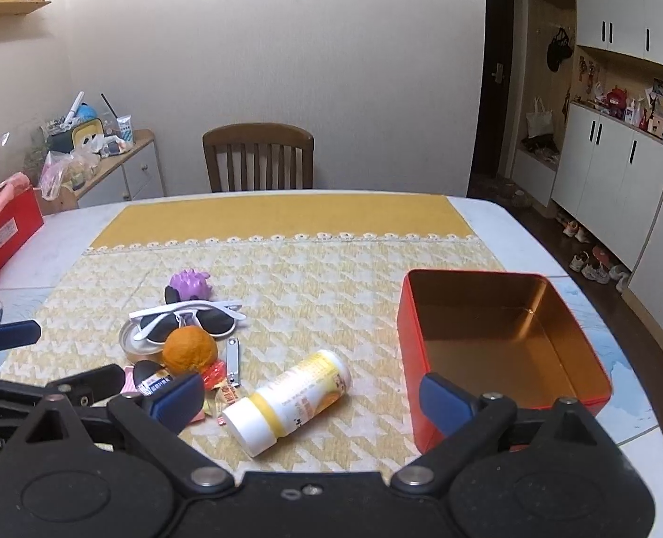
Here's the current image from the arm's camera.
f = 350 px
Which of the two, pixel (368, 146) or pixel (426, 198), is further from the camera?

pixel (368, 146)

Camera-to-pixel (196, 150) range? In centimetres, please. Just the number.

125.1

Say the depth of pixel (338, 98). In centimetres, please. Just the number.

119.4

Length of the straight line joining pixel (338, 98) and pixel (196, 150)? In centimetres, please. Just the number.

57.9

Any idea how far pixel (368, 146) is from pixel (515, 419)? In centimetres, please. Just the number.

134.0

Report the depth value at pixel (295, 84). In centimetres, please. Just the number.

115.0

